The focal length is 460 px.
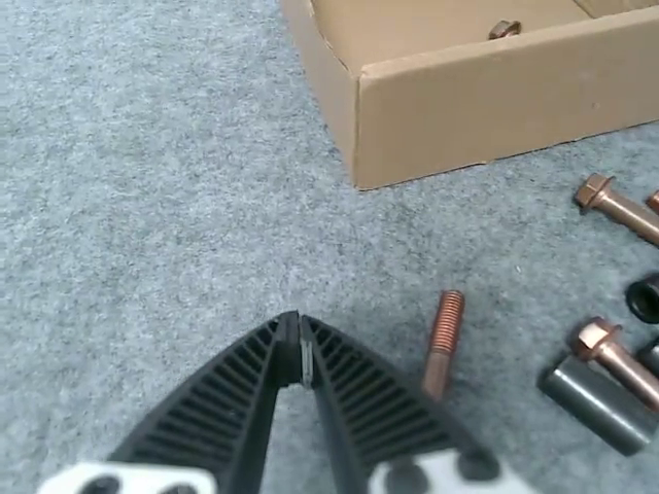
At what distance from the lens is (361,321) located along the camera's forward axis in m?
0.19

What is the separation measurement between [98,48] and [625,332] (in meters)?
0.33

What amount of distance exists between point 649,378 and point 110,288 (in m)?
0.21

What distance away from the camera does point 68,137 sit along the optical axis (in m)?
0.25

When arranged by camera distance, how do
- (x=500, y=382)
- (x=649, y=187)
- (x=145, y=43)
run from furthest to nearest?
(x=145, y=43) → (x=649, y=187) → (x=500, y=382)

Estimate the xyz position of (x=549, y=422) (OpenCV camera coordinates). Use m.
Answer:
(0.080, 0.063, 0.168)

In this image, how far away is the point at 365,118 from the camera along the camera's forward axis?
18.7 cm

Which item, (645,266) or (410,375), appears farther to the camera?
(645,266)

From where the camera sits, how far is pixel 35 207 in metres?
0.23

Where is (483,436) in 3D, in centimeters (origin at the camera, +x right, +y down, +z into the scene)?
(5.5, 6.8, 16.7)

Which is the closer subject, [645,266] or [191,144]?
[645,266]

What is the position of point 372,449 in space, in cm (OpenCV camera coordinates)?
(0.8, 3.6, 8.3)

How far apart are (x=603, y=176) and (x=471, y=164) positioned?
58mm

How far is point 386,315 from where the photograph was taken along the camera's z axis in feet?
0.63

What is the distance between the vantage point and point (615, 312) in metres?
0.19

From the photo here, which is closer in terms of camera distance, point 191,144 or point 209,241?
point 209,241

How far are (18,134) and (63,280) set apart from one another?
0.352 ft

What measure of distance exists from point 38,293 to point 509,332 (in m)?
0.20

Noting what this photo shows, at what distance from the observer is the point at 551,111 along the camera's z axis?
0.706 ft

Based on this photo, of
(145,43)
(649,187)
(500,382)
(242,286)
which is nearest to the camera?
(500,382)

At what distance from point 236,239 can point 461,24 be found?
205 millimetres

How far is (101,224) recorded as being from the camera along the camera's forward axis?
0.720ft

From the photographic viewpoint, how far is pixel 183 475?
0.240ft
